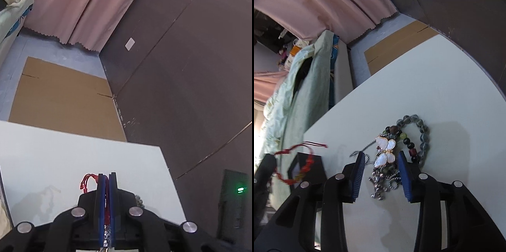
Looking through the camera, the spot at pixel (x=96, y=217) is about 7.6 centimeters away.
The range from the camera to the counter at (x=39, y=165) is 22.2 centimeters.
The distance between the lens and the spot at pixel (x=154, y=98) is 97.9 centimeters.
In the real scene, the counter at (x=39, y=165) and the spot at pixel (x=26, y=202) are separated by 5.9 centimeters, point to point.
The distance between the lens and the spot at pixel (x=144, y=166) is 34.7 centimeters.
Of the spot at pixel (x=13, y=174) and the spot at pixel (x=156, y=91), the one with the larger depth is the spot at pixel (x=156, y=91).
